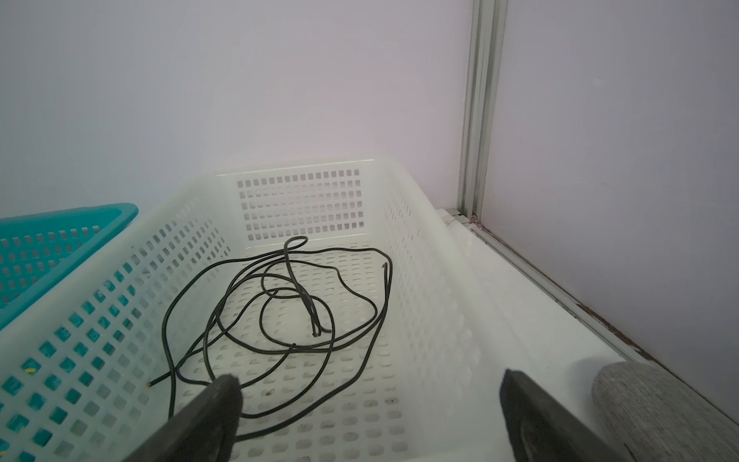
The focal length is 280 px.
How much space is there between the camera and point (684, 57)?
21.3 centimetres

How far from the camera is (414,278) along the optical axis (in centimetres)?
23.5

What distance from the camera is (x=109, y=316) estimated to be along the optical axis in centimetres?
19.4

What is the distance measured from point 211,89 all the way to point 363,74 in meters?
0.190

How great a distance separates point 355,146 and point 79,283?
0.323 metres

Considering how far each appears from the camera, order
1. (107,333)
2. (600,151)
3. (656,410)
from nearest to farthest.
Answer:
(656,410), (107,333), (600,151)

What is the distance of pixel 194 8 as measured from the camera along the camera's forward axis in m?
0.295

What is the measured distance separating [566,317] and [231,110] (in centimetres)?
42.9

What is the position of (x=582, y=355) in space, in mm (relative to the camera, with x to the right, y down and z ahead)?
(178, 97, 236)

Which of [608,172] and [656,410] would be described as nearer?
[656,410]

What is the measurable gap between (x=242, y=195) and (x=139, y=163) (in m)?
0.123

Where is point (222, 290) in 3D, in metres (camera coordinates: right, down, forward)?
(-0.168, 0.064, 0.317)

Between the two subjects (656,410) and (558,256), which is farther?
(558,256)

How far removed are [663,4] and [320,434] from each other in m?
0.399

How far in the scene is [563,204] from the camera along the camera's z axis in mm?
334

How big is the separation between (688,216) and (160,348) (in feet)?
1.448

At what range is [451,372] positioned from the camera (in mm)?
162

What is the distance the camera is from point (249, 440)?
192 millimetres

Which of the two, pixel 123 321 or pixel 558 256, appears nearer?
pixel 123 321

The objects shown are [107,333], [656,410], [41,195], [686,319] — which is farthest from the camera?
[41,195]

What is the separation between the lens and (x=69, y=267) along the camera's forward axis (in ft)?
0.647

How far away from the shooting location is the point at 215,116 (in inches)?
13.51

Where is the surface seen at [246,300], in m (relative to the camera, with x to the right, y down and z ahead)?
(-0.134, 0.071, 0.304)
